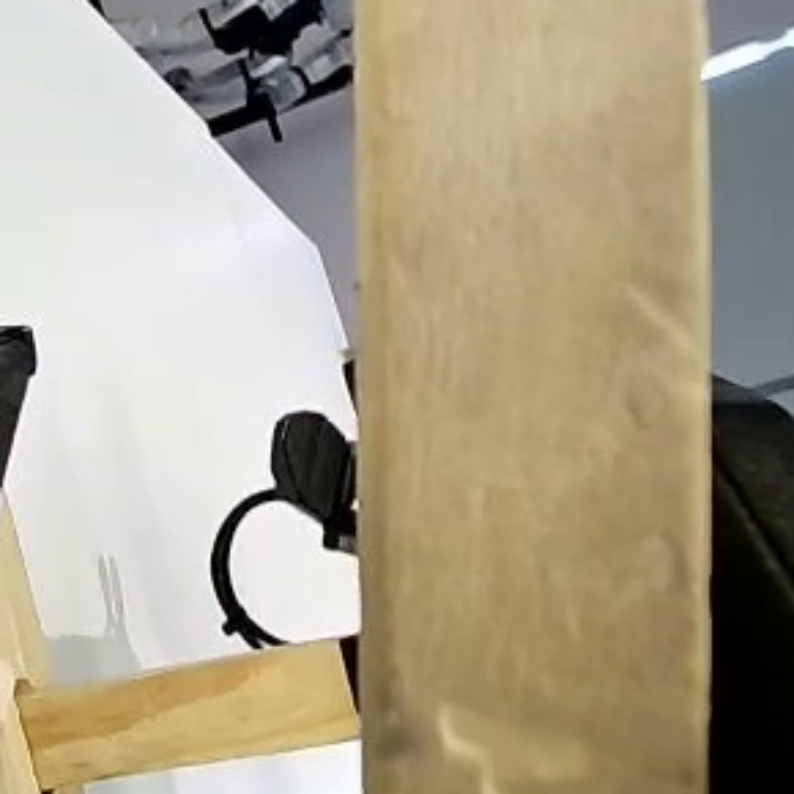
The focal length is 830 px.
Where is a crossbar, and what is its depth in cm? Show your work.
Pixel: (184, 702)
Edges: (180, 666), (194, 766)
Size in the image = √((194 - 180)² + (766 - 666)²) = 101 px
True size ≈ 2.9 cm
Depth = focal length · true size / size in the image = 830 · 2.9 / 101 = 23.8 cm
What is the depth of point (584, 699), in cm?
5.7
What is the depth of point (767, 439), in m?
0.067
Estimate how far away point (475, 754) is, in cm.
5.8
